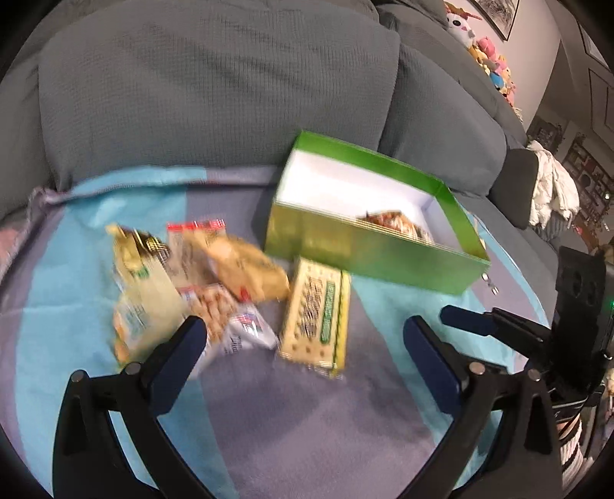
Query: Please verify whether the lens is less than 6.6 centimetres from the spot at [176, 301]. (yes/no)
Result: no
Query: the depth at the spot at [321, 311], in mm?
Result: about 198 millimetres
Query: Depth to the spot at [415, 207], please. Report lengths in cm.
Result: about 40.9 centimetres
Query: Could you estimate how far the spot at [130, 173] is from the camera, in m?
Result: about 0.251 metres
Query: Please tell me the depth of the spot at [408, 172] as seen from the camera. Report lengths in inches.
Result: about 14.4 inches
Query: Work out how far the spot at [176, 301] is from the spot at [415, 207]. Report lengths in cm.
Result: about 41.3 centimetres
